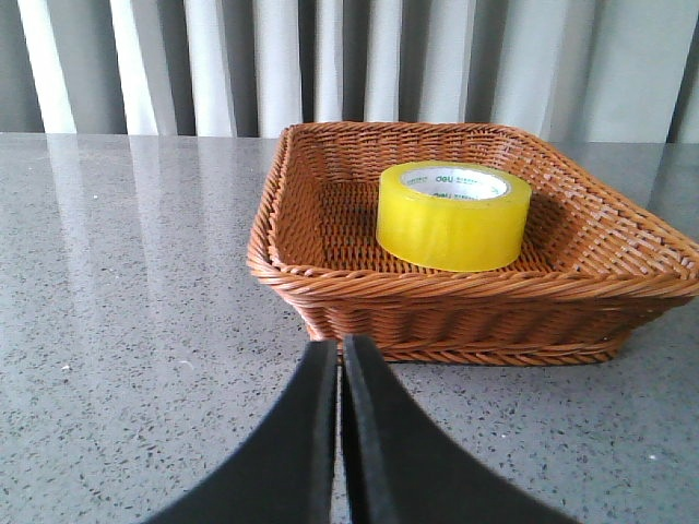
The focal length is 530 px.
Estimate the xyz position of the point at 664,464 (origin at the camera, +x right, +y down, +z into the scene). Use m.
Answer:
(0.137, 0.099, 0.235)

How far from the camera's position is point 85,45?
0.716 metres

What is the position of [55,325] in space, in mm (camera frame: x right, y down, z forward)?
(-177, 53, 324)

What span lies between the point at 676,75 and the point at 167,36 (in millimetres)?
690

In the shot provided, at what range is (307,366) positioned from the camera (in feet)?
0.326

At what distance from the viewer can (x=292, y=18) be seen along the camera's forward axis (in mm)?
706

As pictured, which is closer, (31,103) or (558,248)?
(558,248)

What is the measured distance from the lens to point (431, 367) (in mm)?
292

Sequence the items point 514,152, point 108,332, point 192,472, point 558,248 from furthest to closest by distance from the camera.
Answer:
point 514,152 → point 558,248 → point 108,332 → point 192,472

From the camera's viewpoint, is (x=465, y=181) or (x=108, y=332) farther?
(x=465, y=181)

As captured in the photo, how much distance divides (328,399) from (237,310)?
0.863 ft

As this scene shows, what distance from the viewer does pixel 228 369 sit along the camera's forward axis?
287 mm

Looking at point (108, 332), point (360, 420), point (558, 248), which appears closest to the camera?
point (360, 420)

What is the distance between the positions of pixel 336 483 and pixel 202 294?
0.175 m

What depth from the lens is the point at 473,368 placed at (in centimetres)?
29.2

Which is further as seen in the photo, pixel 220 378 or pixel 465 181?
pixel 465 181

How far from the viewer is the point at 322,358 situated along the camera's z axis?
0.335ft

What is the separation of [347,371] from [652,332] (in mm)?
295

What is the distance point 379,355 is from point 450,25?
2.277 ft

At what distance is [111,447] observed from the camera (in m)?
0.239

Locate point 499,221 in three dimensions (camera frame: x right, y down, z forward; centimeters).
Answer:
(9.9, -1.1, 35.7)

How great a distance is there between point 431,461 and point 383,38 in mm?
714

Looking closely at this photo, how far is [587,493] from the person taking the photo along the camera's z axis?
22.0cm
